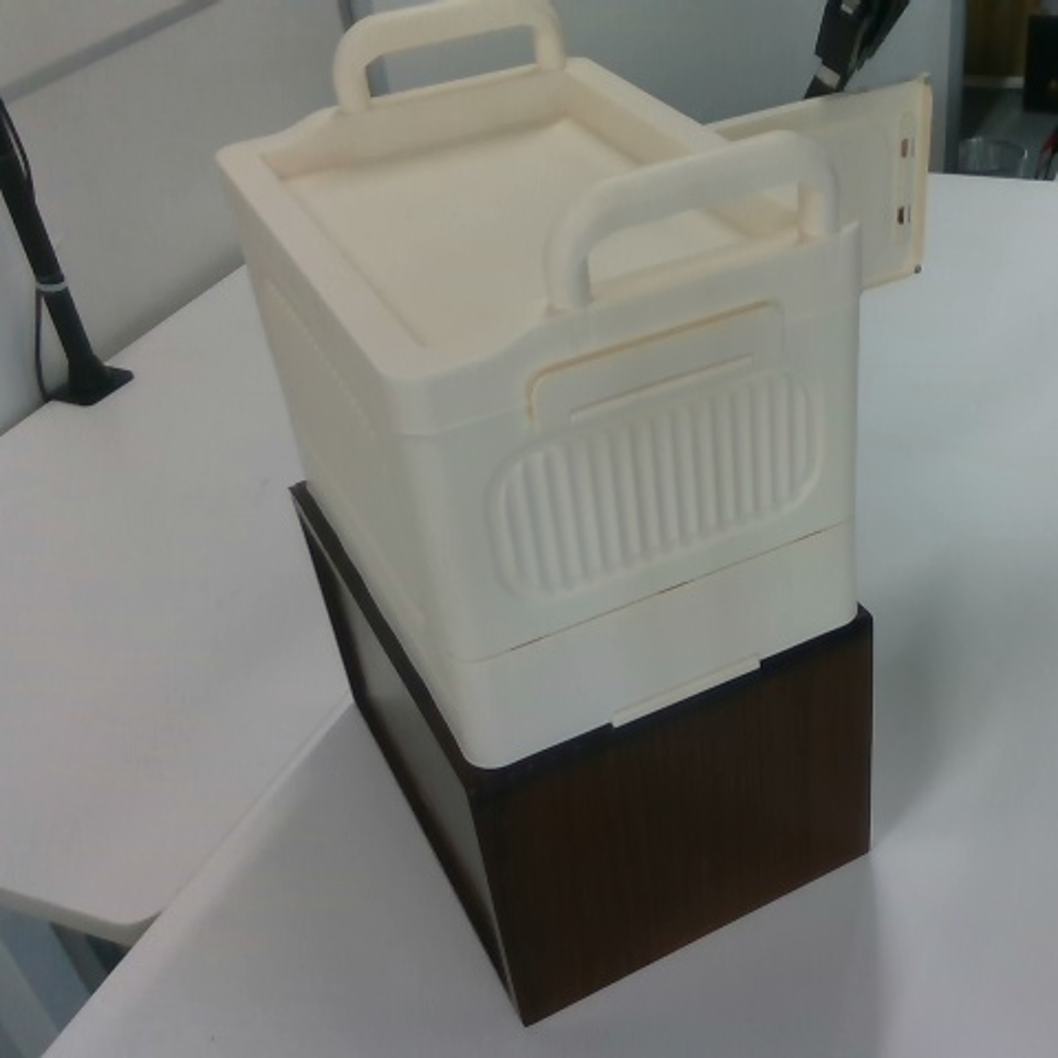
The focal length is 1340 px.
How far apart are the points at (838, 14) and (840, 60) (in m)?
0.042
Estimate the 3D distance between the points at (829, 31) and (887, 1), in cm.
4.6
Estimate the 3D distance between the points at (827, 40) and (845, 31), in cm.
2.0
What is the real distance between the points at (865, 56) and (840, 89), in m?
0.028
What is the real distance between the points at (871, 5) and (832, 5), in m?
0.032
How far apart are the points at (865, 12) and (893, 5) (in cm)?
2.1
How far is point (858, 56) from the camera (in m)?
0.943
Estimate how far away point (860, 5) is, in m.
0.890
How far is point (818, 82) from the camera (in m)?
0.962
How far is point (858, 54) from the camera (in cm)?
93.9
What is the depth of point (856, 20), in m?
0.884
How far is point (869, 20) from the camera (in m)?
0.916
